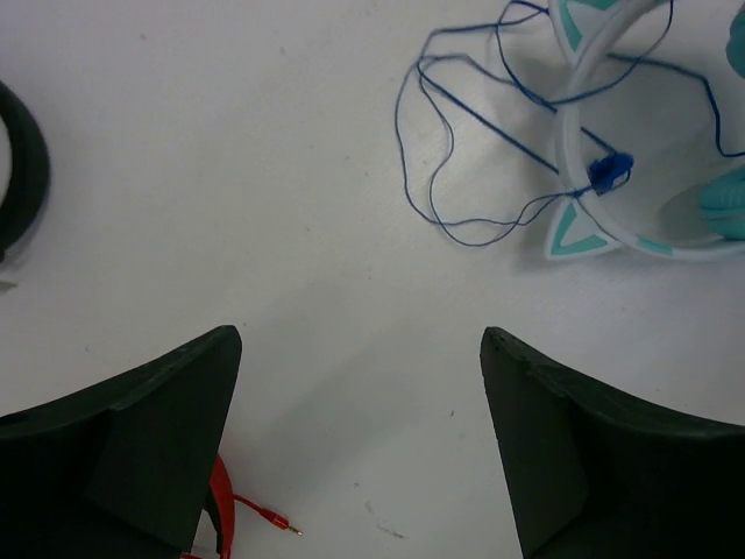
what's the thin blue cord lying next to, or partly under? the white and teal cat-ear headset
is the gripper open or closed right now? open
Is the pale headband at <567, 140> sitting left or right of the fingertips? Right
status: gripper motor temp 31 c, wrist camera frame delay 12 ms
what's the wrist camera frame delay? 12 ms
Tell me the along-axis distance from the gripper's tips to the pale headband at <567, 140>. Around 18.5 cm
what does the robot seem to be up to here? it seems to be moving over a pale surface with headphones and cables on it, maybe about to pick one up.
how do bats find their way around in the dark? most bats make high-pitched calls and listen for the echoes.
